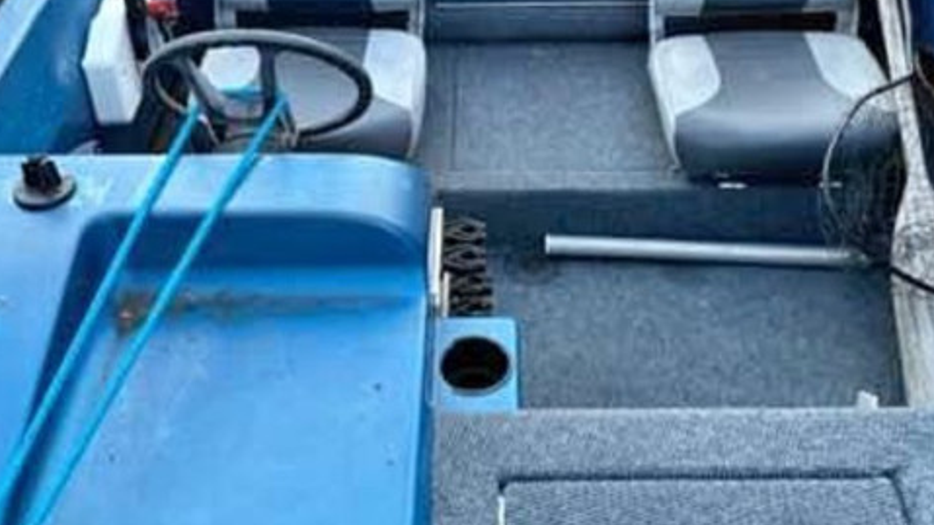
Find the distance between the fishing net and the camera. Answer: 2.67 m
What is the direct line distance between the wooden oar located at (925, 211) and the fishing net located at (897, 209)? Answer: 0.15 m
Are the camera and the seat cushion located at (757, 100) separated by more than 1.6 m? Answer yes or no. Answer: yes
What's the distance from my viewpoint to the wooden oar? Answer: 2.52 m
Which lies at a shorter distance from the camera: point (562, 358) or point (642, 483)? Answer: point (642, 483)
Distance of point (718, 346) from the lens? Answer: 2.63 m
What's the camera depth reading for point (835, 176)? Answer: 2.72 m
